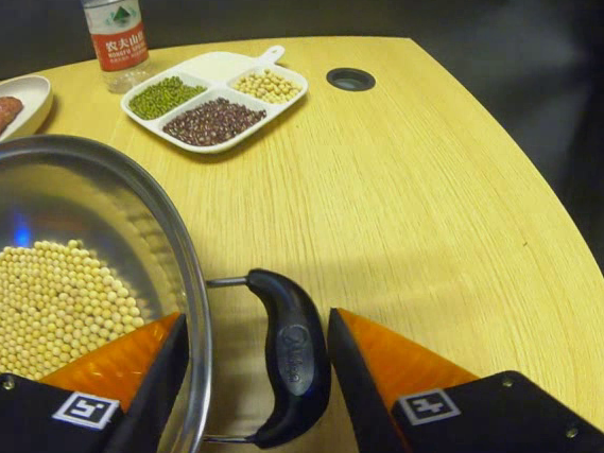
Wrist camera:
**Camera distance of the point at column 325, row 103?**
0.310 meters.

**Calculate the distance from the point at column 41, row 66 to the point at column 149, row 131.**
0.347 meters.

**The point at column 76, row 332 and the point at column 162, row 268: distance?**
0.075 meters.

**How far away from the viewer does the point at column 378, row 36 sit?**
0.434 meters.

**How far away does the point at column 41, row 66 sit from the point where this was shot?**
0.375 meters.

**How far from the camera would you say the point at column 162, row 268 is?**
0.156 meters.

